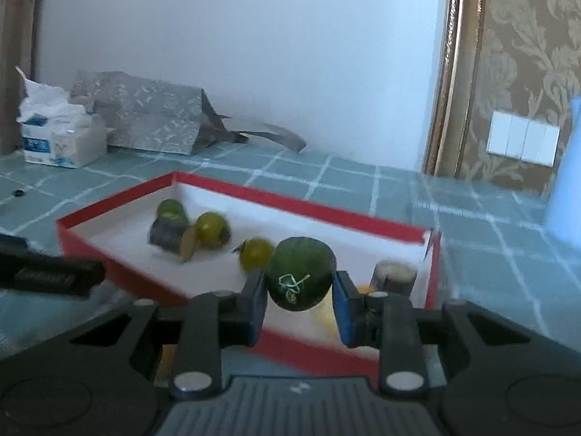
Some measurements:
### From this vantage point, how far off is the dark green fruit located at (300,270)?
~0.13 meters

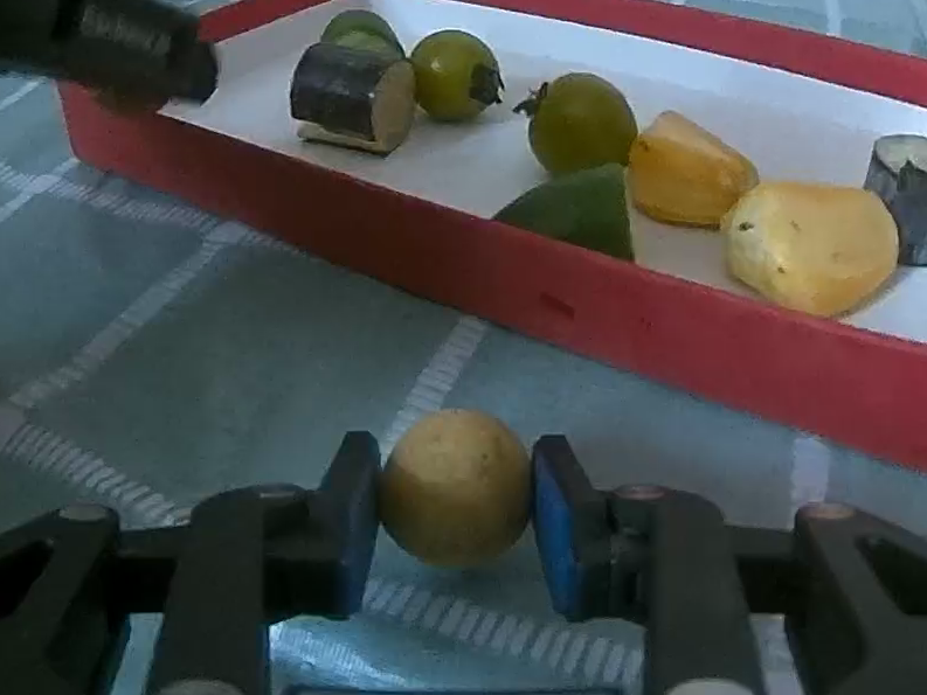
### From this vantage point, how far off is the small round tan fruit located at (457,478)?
~0.12 meters

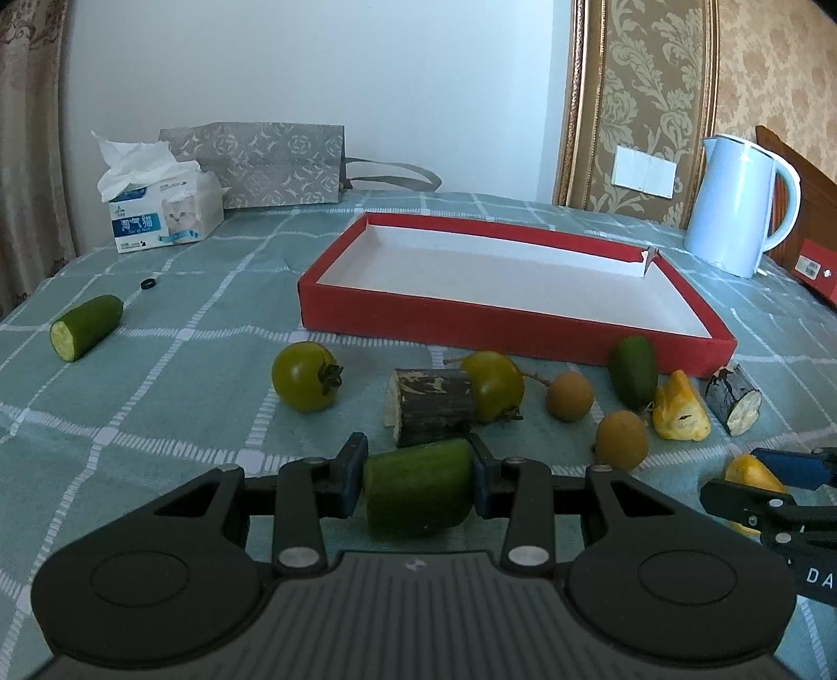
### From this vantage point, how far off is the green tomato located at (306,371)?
~0.18 meters

